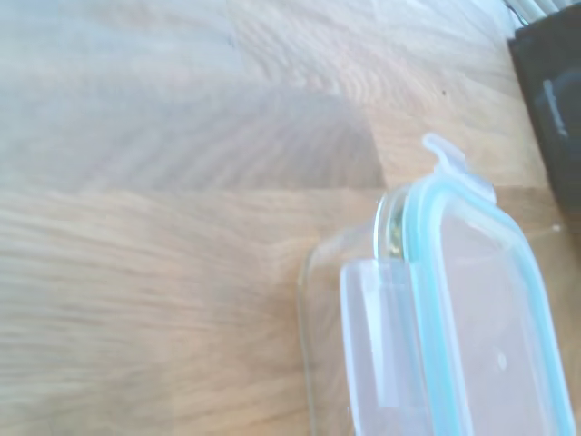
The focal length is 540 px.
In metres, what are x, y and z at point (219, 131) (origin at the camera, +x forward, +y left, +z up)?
(0.203, 0.029, 0.033)

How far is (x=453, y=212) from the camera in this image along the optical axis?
19.6cm

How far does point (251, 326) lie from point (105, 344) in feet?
0.185

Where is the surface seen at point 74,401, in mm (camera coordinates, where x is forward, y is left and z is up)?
(132, 54, -43)

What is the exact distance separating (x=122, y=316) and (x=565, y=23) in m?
0.652

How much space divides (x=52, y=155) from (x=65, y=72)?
2.7 cm

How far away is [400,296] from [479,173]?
1.045 feet

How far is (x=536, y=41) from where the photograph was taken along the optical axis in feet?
2.142

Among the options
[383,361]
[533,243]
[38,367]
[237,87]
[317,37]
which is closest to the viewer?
[38,367]

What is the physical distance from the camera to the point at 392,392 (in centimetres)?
15.0

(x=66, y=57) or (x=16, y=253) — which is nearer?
(x=16, y=253)

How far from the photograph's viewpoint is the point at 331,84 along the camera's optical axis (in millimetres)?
285

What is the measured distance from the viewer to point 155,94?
0.183 metres

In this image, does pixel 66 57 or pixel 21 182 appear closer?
pixel 21 182

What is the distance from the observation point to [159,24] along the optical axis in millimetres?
194

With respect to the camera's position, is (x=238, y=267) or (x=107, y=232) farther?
(x=238, y=267)

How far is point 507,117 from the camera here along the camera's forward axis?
0.573m

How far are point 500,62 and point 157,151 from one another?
1.793 feet

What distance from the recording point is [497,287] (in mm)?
234

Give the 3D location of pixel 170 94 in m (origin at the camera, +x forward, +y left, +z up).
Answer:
(0.188, 0.044, 0.044)

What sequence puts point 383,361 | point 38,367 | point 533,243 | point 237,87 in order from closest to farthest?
point 38,367 < point 383,361 < point 237,87 < point 533,243

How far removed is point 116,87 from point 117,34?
0.020 metres

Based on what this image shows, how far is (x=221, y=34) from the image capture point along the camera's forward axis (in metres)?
0.221
